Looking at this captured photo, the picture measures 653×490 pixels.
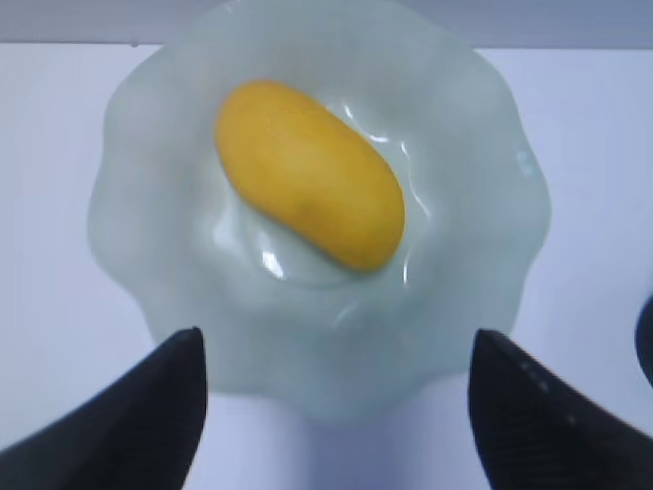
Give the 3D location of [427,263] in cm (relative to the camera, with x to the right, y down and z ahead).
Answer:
(5.5, 1.0, 28.2)

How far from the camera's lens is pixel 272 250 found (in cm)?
28.4

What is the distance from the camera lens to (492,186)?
0.856 ft

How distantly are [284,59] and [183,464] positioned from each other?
0.212m

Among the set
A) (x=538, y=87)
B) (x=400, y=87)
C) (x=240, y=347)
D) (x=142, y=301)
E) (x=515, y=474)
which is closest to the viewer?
(x=515, y=474)

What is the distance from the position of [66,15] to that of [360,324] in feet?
0.744

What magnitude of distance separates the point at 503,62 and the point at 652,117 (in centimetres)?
9.6

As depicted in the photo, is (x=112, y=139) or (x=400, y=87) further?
(x=400, y=87)

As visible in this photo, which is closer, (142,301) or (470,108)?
(142,301)

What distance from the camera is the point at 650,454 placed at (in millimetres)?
72

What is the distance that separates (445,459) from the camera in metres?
0.277

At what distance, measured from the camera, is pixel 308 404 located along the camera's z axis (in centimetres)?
25.7

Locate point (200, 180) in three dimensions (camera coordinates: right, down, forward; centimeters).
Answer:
(-6.8, -3.5, 27.8)

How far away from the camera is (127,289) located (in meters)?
0.234

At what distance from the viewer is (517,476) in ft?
0.313

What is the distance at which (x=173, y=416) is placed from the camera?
9.9cm

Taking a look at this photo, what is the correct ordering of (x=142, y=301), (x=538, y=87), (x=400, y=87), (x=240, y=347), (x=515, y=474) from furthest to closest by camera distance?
(x=538, y=87), (x=400, y=87), (x=240, y=347), (x=142, y=301), (x=515, y=474)

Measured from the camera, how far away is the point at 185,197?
270mm

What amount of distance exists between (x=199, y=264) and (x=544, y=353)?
19.4 cm

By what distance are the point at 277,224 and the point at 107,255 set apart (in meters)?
0.090

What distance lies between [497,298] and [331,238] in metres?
0.084

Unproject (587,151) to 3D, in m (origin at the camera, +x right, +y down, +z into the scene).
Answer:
(0.156, -0.056, 0.309)
